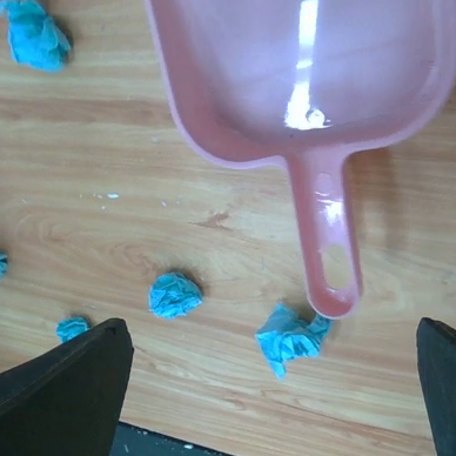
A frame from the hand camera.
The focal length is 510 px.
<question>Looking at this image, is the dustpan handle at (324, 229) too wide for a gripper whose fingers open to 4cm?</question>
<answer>No.</answer>
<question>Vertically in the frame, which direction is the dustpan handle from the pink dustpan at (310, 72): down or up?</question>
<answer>Down.</answer>
